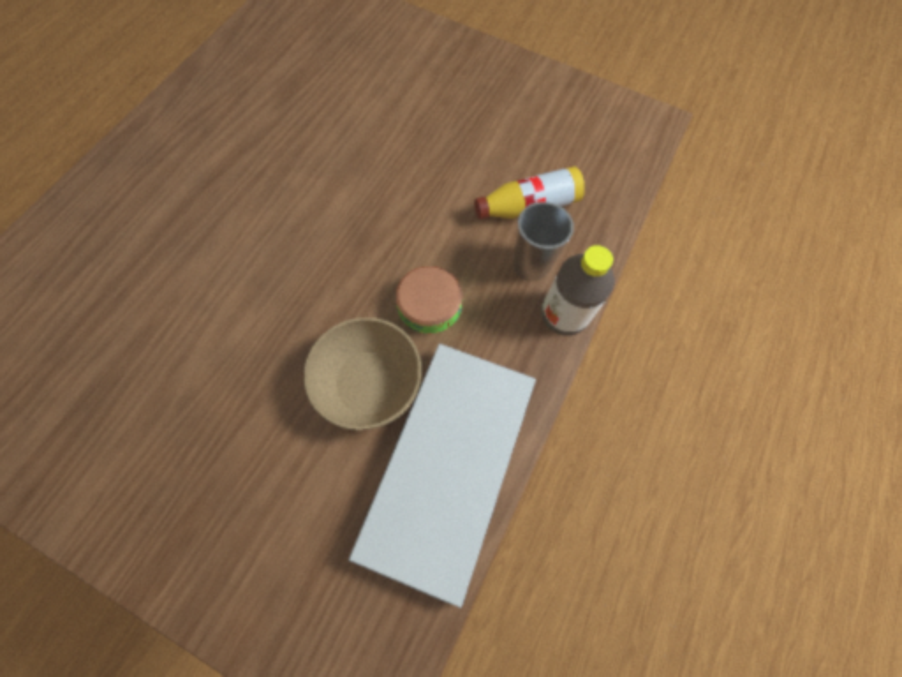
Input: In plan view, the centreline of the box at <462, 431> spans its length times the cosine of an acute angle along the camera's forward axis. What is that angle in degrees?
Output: 17 deg.
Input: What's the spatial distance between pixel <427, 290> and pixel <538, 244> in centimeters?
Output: 17 centimetres.
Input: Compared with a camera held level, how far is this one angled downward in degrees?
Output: 68 deg.
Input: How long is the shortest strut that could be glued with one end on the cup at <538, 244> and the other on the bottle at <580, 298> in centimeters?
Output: 2 centimetres.
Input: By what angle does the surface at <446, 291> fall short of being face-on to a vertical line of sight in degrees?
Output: 0 deg.
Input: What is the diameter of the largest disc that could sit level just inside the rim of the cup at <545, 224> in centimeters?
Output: 6 centimetres.
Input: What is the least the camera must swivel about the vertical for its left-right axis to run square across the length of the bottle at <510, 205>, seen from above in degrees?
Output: 68 deg.
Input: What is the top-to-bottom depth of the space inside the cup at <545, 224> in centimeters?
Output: 9 centimetres.
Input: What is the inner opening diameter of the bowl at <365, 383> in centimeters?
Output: 13 centimetres.
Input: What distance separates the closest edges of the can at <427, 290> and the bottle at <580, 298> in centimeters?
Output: 11 centimetres.
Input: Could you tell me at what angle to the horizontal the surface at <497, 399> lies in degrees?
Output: 0 deg.
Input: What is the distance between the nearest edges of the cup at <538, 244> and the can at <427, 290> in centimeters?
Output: 8 centimetres.
